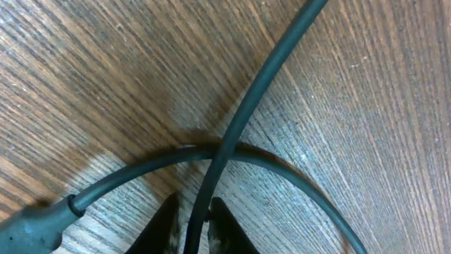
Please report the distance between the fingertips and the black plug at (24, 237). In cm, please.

5.1 cm

